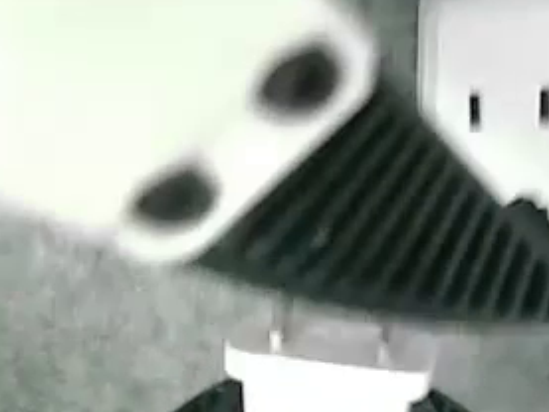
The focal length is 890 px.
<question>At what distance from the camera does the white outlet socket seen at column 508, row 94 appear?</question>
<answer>The white outlet socket seen at column 508, row 94 sits about 0.159 m away.</answer>
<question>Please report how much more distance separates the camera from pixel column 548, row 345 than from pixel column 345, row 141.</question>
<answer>Something like 0.109 m.</answer>
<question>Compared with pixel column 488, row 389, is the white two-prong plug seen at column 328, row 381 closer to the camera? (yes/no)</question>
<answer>Yes</answer>
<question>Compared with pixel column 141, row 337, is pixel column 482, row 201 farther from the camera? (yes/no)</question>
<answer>No</answer>
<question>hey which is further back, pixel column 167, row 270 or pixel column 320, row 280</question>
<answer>I think pixel column 167, row 270.</answer>
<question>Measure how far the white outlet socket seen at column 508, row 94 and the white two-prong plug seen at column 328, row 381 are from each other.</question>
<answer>Straight line: 0.075 m.</answer>
